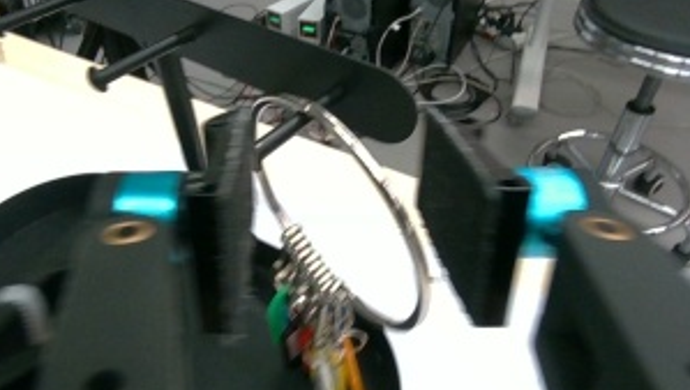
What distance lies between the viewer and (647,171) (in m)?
1.270

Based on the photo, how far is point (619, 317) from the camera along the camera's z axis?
6.0cm

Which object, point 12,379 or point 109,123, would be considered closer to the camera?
point 12,379

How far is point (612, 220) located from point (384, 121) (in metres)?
0.078

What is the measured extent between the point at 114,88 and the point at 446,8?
50.05 inches

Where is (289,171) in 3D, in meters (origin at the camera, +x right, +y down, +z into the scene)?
(-0.046, -0.019, 0.408)

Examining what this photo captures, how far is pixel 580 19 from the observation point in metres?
0.885

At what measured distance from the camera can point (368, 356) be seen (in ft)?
0.909

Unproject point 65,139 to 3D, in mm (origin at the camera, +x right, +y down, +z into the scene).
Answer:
(-247, -49, 420)

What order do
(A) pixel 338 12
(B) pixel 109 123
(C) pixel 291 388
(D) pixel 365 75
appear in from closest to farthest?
(D) pixel 365 75
(C) pixel 291 388
(B) pixel 109 123
(A) pixel 338 12

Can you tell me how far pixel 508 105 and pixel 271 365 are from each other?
144.9 centimetres

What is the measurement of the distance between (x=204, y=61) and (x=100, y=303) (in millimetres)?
136

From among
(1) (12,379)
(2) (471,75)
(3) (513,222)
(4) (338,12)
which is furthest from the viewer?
(2) (471,75)

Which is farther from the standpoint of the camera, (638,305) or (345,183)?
(345,183)

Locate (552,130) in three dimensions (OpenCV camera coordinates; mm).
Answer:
(590, -187, 1490)

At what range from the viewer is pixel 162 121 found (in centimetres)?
43.9

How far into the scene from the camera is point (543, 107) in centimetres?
156.9

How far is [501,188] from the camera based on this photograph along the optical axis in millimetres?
84

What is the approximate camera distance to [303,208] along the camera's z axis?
1.248 feet

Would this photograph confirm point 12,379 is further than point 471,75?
No

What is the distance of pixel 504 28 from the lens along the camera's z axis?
1.841 meters

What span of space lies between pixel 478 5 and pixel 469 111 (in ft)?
1.511
